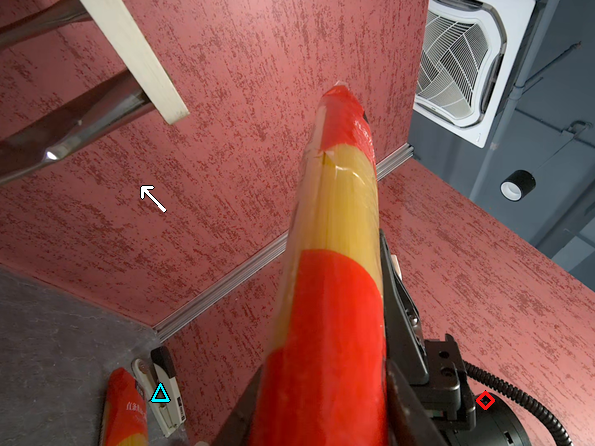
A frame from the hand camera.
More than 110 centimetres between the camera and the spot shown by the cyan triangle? no
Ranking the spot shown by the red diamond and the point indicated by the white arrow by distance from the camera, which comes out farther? the point indicated by the white arrow
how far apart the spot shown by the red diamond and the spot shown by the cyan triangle about 60.2 centimetres
